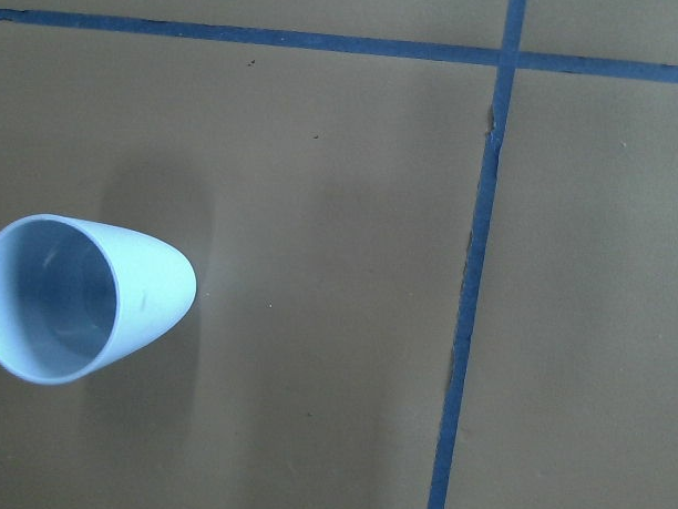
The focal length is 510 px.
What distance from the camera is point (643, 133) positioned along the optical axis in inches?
11.46

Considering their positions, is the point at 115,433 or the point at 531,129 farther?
the point at 115,433

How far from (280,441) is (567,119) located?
264mm

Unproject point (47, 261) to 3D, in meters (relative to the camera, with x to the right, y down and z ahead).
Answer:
(-0.159, 0.004, 0.281)

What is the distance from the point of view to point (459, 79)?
0.307 m

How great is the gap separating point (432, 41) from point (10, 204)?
12.00 inches

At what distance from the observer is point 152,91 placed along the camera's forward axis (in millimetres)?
340

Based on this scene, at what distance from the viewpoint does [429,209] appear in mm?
311

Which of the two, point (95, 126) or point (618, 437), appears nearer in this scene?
point (618, 437)

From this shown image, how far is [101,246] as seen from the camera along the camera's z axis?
0.763ft

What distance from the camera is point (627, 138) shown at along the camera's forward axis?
29.3 cm

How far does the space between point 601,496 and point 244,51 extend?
0.348 meters

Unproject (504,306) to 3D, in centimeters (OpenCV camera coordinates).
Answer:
(9.9, 3.1, 30.5)

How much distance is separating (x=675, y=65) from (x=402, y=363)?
232 millimetres

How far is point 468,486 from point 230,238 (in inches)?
8.36

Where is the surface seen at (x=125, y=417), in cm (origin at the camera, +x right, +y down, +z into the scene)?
(-14.3, 10.9, 34.5)

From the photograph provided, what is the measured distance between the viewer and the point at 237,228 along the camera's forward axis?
0.331 metres

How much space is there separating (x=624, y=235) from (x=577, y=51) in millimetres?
110

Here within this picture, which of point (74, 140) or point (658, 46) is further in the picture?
point (74, 140)

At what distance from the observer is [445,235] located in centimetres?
31.0

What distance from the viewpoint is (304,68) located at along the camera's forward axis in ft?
1.060
